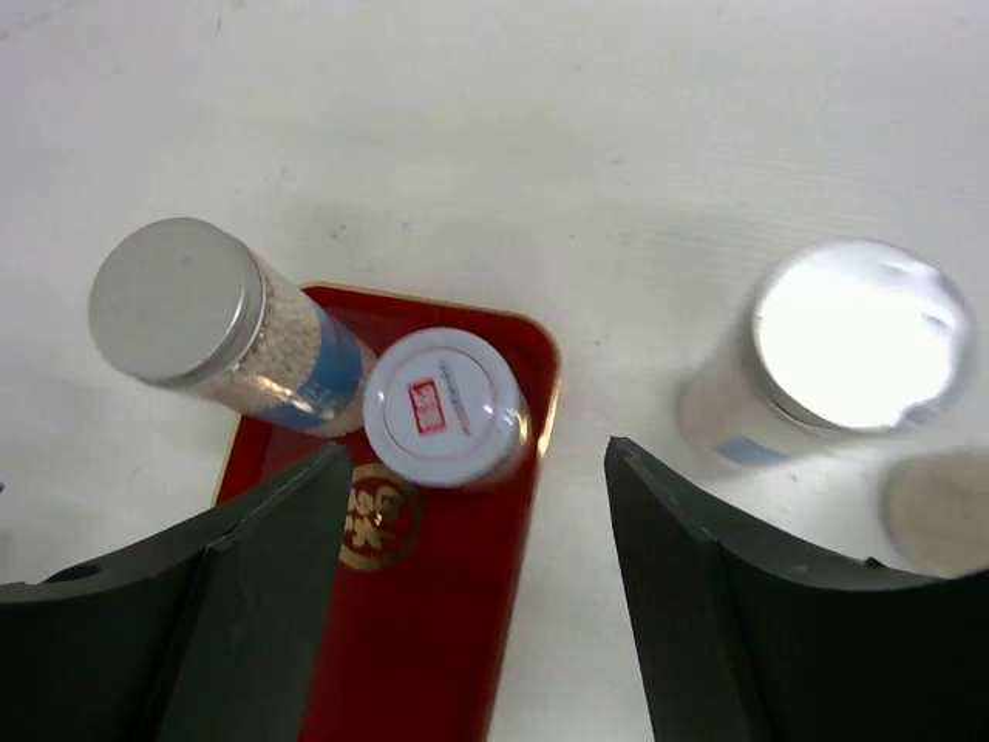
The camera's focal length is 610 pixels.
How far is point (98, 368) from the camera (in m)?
0.371
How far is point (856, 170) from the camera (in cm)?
33.3
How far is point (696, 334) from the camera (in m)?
0.325
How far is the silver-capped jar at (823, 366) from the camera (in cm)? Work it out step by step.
True size ~ 5.5 cm
Edges: (794, 255), (843, 438)
Size in pixels = sqrt((843 - 794)**2 + (438 - 255)**2) = 189 px
Distance = focal length * true size / size in pixels = 610 * 5.5 / 189 = 17.8 cm
